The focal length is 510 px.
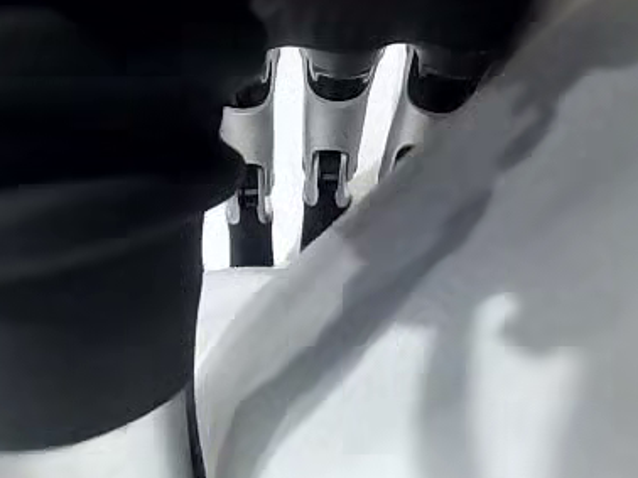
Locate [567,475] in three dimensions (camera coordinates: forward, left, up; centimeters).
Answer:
(6.0, -2.9, -2.7)

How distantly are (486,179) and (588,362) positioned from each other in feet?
0.11

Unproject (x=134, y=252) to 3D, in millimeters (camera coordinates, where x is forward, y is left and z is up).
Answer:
(61, 23, -2)

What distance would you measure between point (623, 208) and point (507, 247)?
0.061 feet

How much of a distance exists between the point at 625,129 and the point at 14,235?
8.8 cm

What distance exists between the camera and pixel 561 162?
0.277 ft

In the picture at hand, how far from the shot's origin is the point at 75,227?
55 millimetres

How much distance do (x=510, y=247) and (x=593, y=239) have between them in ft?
0.04

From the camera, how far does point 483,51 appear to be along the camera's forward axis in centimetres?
9.9

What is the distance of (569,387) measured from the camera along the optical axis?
0.06 metres

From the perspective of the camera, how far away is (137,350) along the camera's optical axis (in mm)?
67

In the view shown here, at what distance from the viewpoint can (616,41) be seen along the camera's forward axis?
9.1 cm

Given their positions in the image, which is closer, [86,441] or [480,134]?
[86,441]

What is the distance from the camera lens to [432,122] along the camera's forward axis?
119 millimetres

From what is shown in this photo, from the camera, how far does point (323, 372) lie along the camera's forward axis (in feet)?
0.27

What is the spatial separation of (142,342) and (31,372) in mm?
14

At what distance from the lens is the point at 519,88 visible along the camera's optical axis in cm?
9.3

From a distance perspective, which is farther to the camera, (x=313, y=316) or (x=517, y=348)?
(x=313, y=316)

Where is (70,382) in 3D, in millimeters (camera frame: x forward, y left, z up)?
(64, 33, -19)

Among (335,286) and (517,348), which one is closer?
(517,348)

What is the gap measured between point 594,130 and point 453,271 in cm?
3.3
